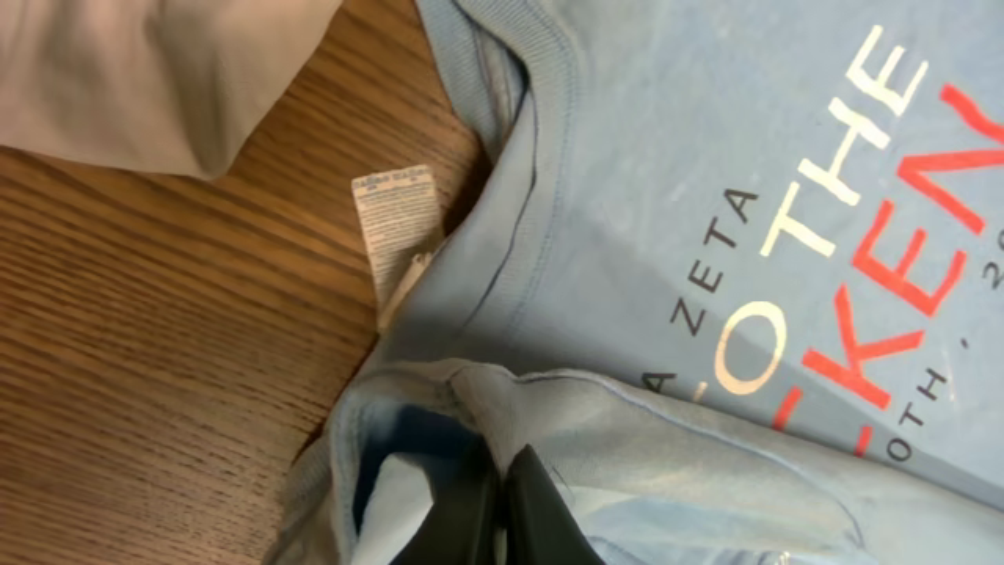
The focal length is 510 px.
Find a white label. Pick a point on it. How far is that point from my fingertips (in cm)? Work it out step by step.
Where the fingertips would meet: pixel (498, 464), depth ≈ 9.5 cm
White label: pixel (392, 220), depth ≈ 16.7 cm
Forward = object depth - fingertip depth = 16.7 - 9.5 = 7.2 cm
Right of the fingertips ≈ -3.5 cm
Down from the fingertips ≈ -5.5 cm
Total distance = sqrt(forward^2 + right^2 + down^2) = sqrt(7.2^2 + (-3.5)^2 + (-5.5)^2) = 9.7 cm
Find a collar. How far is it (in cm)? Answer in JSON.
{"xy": [518, 189], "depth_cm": 16.9}
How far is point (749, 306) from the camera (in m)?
0.205
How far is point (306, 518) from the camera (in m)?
0.175
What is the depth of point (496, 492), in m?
0.079
